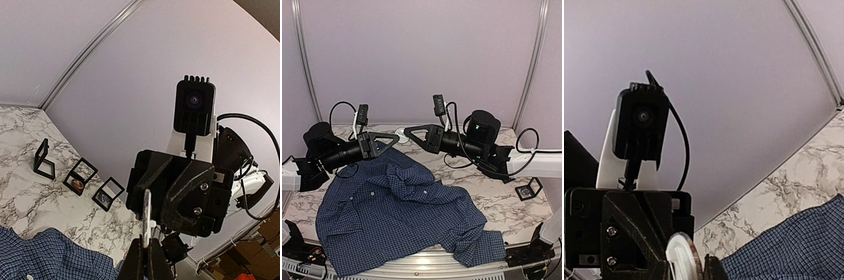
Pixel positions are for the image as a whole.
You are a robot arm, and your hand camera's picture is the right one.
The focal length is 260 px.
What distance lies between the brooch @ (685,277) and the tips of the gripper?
5 millimetres

